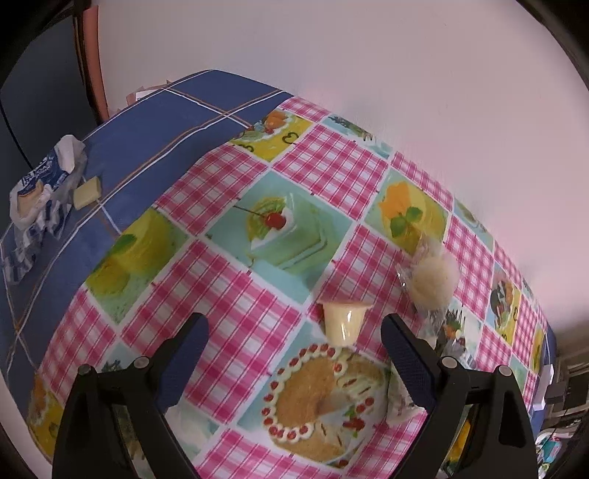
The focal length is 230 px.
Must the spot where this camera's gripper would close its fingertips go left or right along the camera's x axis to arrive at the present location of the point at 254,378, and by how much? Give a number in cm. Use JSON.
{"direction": "left", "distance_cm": 3.2}

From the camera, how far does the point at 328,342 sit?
0.623 feet

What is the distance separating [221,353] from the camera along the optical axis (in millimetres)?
167

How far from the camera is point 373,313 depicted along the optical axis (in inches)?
8.25

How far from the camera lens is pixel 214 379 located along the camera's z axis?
0.515ft

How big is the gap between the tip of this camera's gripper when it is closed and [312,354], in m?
0.08

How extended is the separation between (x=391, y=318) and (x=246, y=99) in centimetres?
38.8

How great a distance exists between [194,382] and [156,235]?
0.14 metres

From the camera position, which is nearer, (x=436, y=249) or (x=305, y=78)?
(x=436, y=249)

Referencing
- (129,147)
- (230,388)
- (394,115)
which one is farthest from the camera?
(394,115)

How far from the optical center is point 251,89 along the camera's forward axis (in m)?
0.34

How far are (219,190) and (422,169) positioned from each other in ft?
1.02

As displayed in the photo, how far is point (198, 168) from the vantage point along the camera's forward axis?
0.23 m

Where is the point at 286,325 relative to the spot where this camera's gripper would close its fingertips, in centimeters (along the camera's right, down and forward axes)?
(-0.6, 2.8, 5.9)

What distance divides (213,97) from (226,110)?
0.06 meters

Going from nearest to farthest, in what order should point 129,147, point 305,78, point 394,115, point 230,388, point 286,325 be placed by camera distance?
1. point 230,388
2. point 286,325
3. point 129,147
4. point 394,115
5. point 305,78

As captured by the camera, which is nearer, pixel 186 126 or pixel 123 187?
pixel 123 187

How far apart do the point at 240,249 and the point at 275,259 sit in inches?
1.36

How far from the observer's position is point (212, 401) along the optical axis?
0.486ft

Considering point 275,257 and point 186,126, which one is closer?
point 275,257

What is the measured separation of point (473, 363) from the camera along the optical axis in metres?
0.18

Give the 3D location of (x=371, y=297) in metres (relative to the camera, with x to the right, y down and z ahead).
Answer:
(0.078, 0.044, 0.216)

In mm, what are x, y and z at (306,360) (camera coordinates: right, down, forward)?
(11, 92, 180)

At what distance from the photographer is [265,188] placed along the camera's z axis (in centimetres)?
24.3

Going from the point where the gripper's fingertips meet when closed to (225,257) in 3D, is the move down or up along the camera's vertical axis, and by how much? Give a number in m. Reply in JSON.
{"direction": "up", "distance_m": 0.031}

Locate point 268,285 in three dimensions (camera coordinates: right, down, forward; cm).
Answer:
(-2.3, 2.9, 20.0)

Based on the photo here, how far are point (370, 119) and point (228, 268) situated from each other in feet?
1.03
